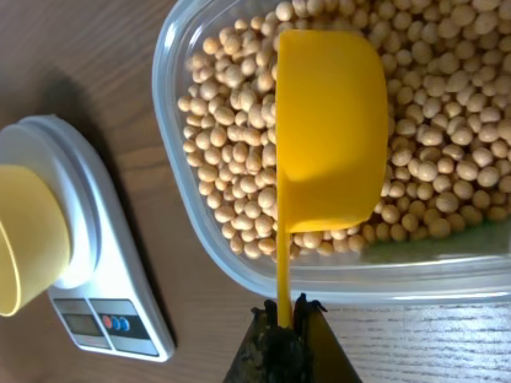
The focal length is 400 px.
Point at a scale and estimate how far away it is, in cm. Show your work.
Location: (101, 296)
Edges: (28, 116), (130, 356)
Size in pixels = √((130 - 28)² + (356 - 116)²) = 261 px
Real size ≈ 21.7 cm
Distance = focal length · real size / size in pixels = 400 · 21.7 / 261 = 33.3 cm
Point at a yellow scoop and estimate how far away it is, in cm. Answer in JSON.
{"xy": [331, 96], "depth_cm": 10.6}
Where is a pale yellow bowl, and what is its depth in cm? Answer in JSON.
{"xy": [0, 211], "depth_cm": 25.4}
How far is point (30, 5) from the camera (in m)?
0.317
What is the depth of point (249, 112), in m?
0.145
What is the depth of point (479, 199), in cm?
12.8
